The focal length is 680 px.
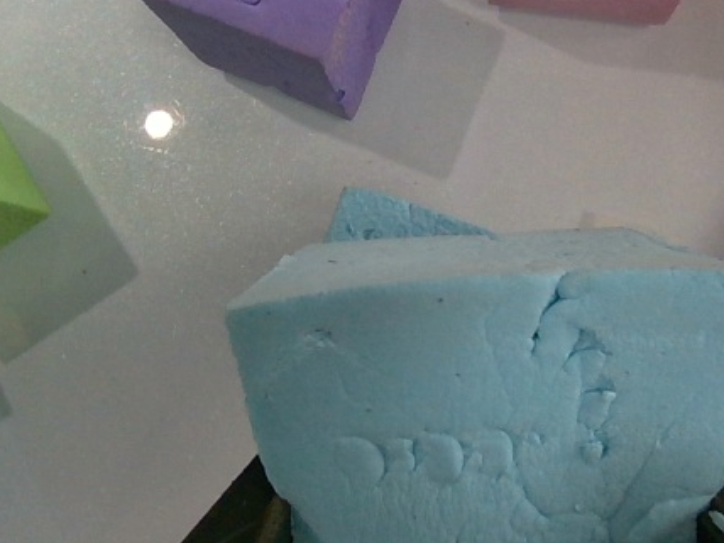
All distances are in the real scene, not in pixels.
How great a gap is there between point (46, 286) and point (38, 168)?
4.4 cm

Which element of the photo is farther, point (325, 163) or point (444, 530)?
point (325, 163)

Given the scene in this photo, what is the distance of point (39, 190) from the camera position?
0.847 feet

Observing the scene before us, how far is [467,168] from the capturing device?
0.239m

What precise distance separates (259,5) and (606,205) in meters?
0.131

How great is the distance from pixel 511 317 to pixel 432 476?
0.020m

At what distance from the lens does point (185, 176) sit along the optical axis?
0.253 meters

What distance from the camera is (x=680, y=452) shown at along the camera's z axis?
0.073m

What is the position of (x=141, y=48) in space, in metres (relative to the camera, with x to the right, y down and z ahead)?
(-0.082, -0.083, 0.260)

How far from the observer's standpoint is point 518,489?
0.246 ft

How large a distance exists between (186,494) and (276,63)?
0.150m

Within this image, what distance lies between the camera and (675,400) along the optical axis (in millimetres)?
72

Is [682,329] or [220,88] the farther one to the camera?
[220,88]

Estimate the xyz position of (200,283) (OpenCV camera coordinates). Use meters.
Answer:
(-0.058, 0.004, 0.248)

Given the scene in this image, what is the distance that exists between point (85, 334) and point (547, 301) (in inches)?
8.56

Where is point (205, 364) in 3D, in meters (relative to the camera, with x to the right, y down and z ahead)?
(-0.055, 0.033, 0.244)

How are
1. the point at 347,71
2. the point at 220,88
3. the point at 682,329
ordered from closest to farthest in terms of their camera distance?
the point at 682,329 → the point at 347,71 → the point at 220,88

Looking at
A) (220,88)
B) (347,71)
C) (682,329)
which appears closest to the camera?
(682,329)

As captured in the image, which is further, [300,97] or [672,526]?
[300,97]

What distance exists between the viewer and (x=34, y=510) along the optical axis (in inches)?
9.72

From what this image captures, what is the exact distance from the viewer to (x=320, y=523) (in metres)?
0.078

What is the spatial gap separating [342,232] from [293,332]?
101 mm

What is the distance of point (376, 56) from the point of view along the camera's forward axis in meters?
0.239
